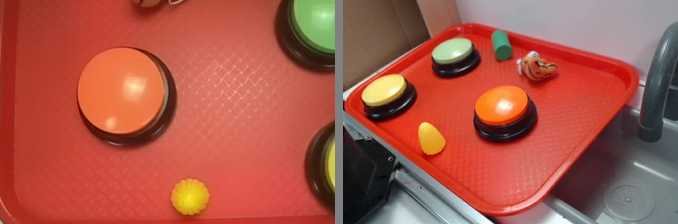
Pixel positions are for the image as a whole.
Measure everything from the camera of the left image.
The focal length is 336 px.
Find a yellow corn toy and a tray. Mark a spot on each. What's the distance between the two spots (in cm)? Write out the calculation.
Yellow corn toy: pixel (191, 196), depth ≈ 28.2 cm
Tray: pixel (235, 105), depth ≈ 30.3 cm
Difference across the image ≈ 8.9 cm
Depth difference = 30.3 − 28.2 = 2.1 cm
Straight-line distance = √(difference across the image² + depth difference²) = √(8.9² + 2.1²) = 9.1 cm
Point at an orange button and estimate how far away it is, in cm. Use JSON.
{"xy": [121, 91], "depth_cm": 27.3}
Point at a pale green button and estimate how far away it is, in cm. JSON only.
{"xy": [333, 11], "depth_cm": 27.4}
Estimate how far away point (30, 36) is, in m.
0.30
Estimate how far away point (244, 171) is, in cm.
29.9
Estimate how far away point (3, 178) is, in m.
0.29
